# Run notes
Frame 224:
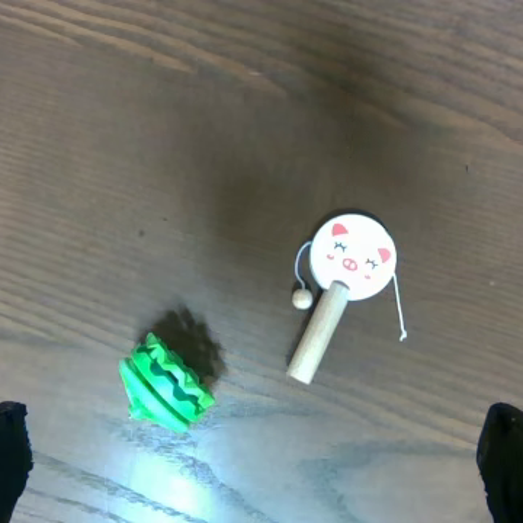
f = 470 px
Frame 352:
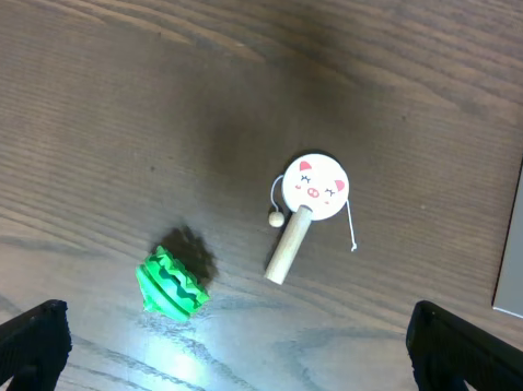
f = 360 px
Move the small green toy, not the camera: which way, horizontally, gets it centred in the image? Right
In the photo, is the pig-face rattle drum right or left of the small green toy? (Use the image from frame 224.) Right
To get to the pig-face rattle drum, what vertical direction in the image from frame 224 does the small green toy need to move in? Up
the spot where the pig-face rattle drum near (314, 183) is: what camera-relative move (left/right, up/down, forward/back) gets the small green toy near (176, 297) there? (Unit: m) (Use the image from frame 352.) Right by 0.097 meters, up by 0.075 meters, forward by 0.042 meters
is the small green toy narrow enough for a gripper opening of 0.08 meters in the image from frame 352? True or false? True
